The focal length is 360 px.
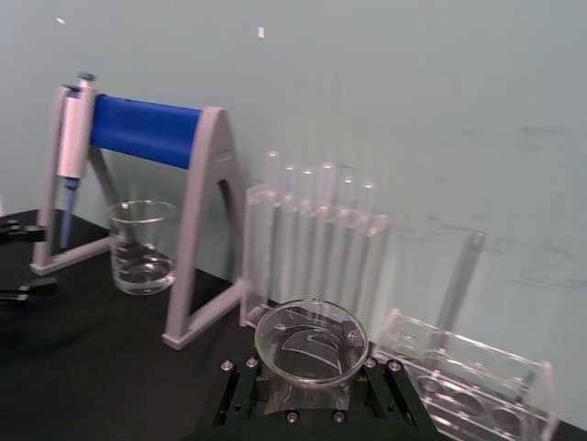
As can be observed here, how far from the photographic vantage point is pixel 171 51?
1.669ft

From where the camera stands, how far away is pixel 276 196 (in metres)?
0.418

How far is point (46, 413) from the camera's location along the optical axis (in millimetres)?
335

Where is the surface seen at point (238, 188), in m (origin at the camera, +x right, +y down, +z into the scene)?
(-0.065, -0.040, 0.453)

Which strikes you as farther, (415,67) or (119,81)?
(119,81)

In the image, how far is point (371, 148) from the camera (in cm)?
39.9

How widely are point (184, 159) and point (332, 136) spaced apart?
0.172m

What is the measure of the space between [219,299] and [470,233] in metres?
0.329

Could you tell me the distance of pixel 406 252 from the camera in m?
0.413

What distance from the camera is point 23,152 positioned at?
2.670ft

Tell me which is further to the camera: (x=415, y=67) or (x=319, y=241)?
(x=319, y=241)

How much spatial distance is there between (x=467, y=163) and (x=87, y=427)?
1.427 feet

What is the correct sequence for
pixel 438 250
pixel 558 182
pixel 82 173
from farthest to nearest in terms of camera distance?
pixel 82 173, pixel 438 250, pixel 558 182

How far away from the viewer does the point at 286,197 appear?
413mm

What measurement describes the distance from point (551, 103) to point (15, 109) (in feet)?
3.148

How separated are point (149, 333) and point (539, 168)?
0.459 m

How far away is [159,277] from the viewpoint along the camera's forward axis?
530mm

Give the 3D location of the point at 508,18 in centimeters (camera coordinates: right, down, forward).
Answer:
(18.5, -17.2, 30.5)

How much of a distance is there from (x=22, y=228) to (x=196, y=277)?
25.3 cm

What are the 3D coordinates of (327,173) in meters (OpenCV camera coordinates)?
(0.037, -0.048, 0.369)

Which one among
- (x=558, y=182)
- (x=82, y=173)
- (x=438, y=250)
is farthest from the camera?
(x=82, y=173)

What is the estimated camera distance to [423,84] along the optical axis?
0.353 meters

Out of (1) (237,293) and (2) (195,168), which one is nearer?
(2) (195,168)
